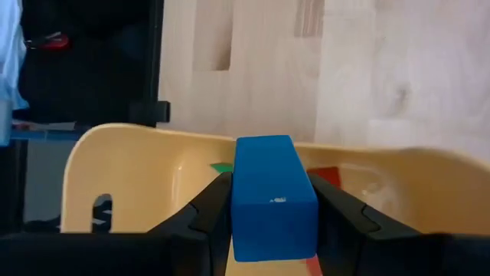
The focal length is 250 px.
Prompt: How broad is the blue block located at [272, 191], in cm? Tell me briefly.
Response: The blue block located at [272, 191] is roughly 2.8 cm across.

Prompt: From the camera, how far is the blue block located at [272, 191], in cm? Tell me briefly.
Response: The depth of the blue block located at [272, 191] is 8.5 cm.

